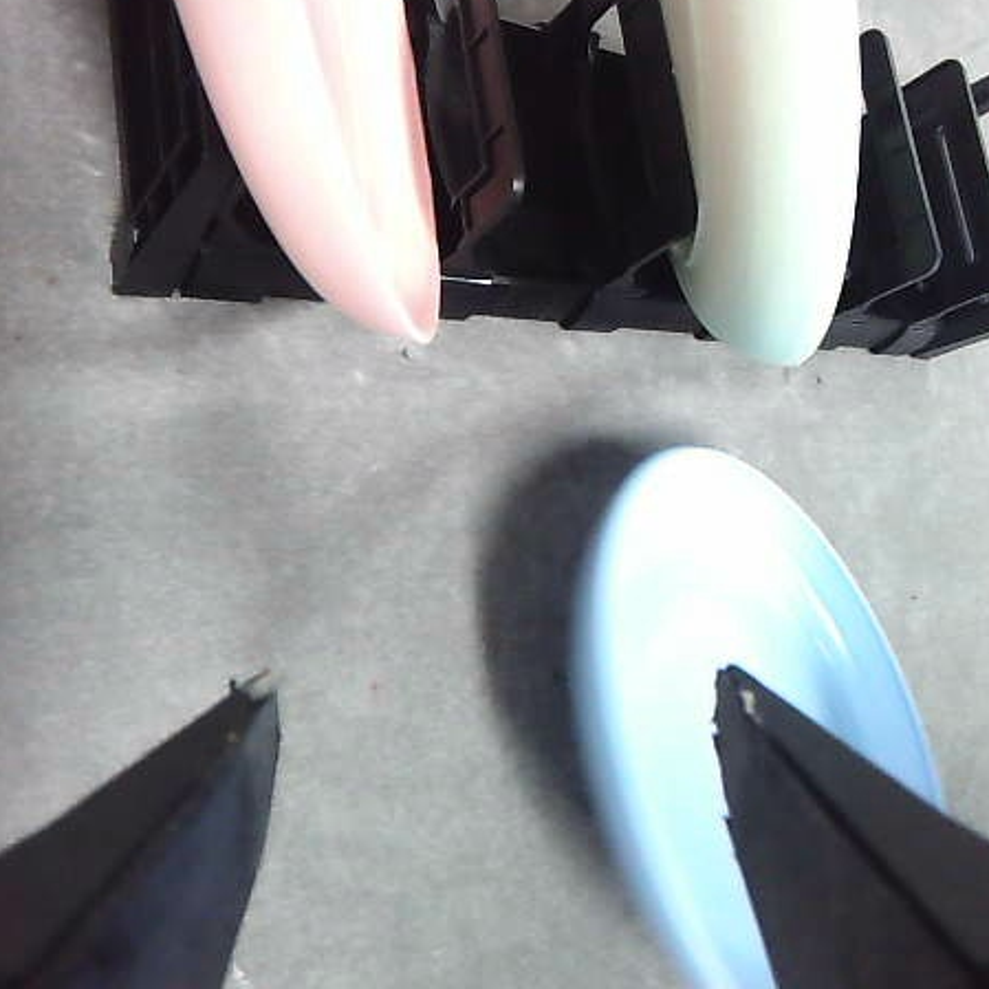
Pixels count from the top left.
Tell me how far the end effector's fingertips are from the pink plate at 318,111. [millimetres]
111 mm

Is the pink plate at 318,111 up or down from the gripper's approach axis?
up

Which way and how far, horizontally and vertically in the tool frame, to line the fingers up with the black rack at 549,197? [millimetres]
17 mm to the right, 34 mm up

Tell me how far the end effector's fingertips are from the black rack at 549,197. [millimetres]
269 mm

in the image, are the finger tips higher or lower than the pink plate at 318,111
lower

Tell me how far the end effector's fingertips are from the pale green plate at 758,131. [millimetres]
181 mm

